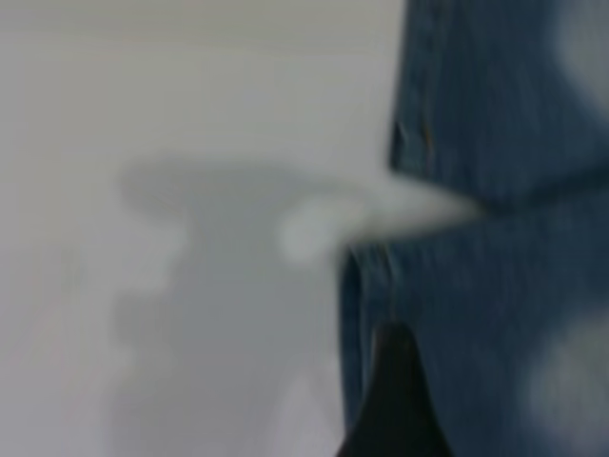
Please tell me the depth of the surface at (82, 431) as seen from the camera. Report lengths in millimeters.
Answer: It's about 309 millimeters away.
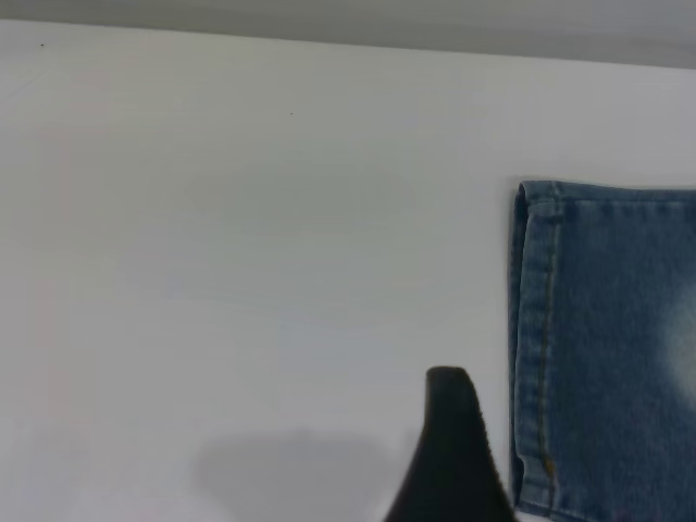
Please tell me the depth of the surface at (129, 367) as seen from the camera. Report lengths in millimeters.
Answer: It's about 364 millimeters away.
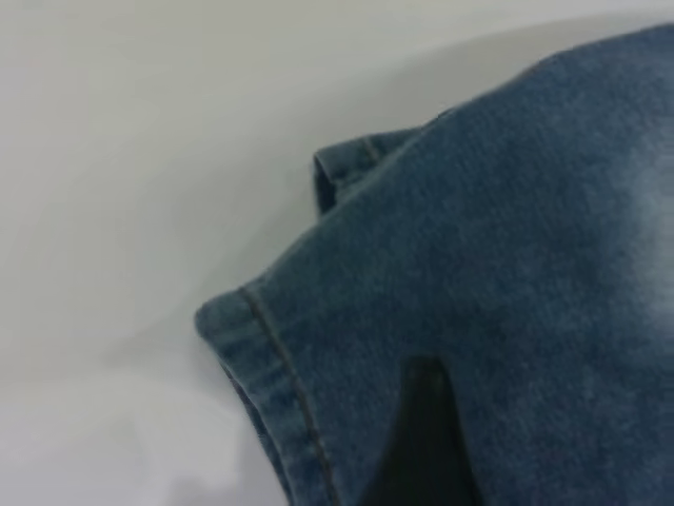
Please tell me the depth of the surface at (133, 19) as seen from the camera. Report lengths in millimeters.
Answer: It's about 252 millimeters away.
